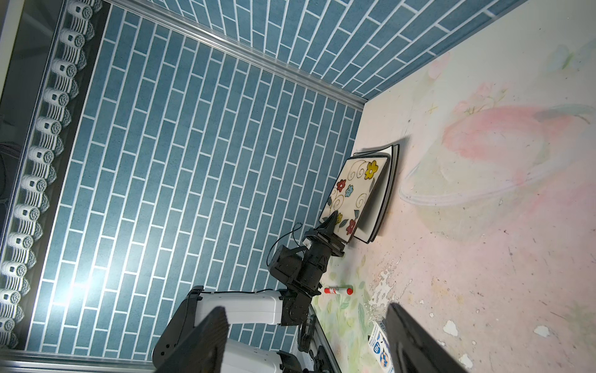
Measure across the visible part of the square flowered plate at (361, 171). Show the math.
Physical size ≈ 19.3 cm
Edge pixels: (334, 227), (368, 156)
Apparent size = √((368 − 334)² + (227 − 156)²) = 79 px
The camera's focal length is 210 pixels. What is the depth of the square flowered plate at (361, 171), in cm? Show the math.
Depth = focal length × physical size ÷ apparent size = 210 × 19.3 ÷ 79 = 51.3 cm
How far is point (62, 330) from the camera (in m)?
0.644
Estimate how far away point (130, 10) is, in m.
0.622
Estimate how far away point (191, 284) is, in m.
0.720
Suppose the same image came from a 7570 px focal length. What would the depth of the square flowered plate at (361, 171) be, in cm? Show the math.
Depth = focal length × physical size ÷ apparent size = 7570 × 19.3 ÷ 79 = 1849.4 cm
